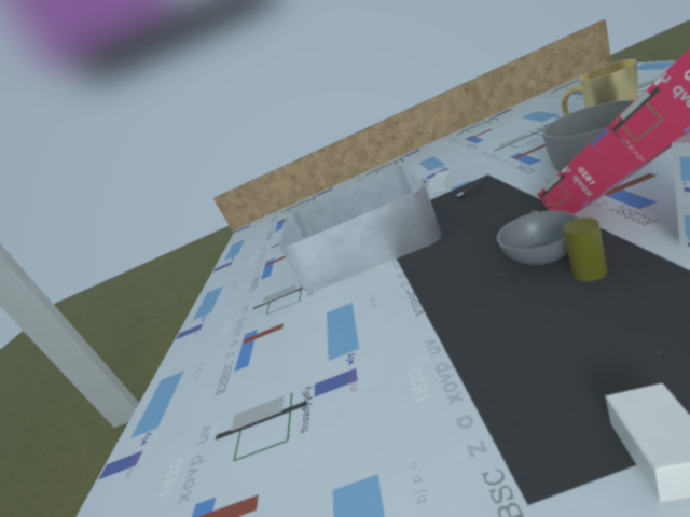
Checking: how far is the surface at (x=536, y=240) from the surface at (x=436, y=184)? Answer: 292 mm
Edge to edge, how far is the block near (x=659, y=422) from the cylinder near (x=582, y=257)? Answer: 148 mm
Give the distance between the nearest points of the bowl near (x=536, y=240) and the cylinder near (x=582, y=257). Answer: 4 mm
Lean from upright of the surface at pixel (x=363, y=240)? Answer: 0 degrees
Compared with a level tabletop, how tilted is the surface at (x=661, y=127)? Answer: 90 degrees
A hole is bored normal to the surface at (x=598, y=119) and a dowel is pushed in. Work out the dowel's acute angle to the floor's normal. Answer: 87 degrees
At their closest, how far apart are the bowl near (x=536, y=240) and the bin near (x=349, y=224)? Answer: 116 mm
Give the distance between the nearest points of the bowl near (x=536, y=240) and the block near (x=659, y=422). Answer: 174 mm
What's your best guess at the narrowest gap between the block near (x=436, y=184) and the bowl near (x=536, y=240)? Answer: 266 mm
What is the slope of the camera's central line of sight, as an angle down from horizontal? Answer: 23 degrees
